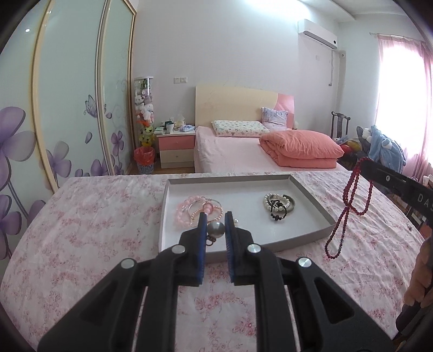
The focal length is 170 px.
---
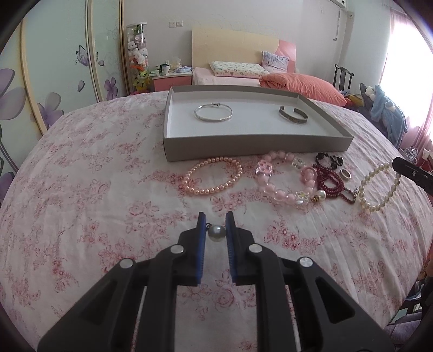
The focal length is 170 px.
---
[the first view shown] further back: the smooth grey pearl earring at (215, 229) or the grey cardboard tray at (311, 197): grey cardboard tray
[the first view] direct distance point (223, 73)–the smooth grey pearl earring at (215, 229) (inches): 91.0
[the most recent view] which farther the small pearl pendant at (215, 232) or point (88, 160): point (88, 160)
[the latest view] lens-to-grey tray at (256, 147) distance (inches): 8.1
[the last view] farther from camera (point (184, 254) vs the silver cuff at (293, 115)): silver cuff at (293, 115)
